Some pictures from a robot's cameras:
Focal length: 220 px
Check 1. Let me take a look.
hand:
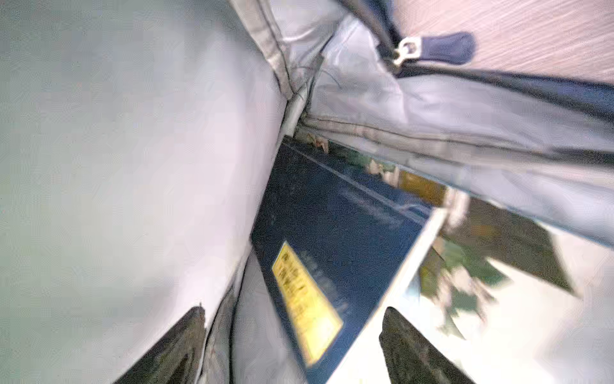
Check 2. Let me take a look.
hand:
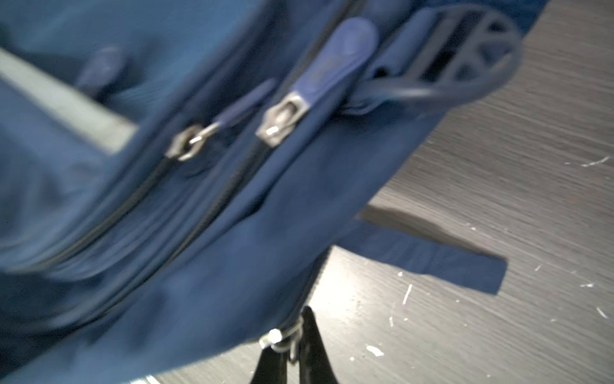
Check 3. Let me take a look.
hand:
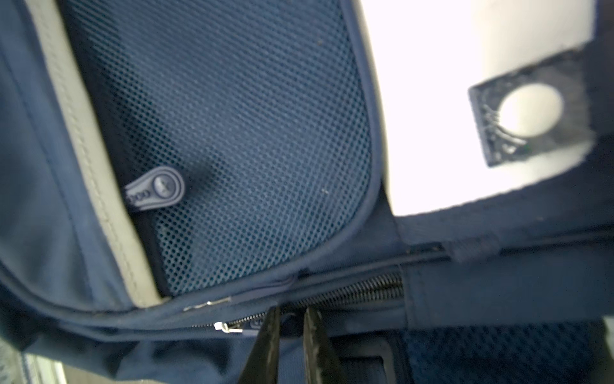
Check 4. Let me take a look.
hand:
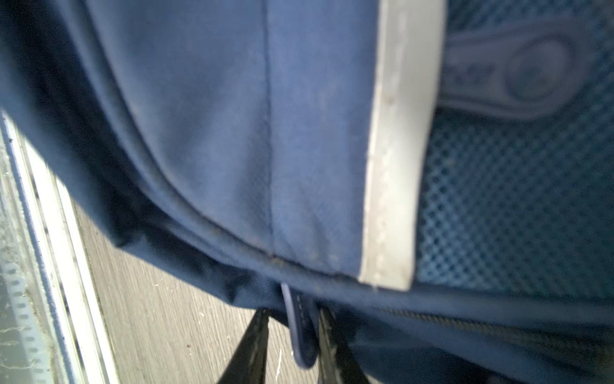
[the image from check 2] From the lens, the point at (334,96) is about 0.070 meters away.
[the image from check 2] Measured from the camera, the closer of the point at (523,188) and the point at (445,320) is the point at (523,188).
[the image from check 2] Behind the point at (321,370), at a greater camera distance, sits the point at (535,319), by 0.086 meters.
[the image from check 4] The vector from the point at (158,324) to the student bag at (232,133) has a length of 0.186 meters.
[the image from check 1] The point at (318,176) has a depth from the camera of 0.182 meters.
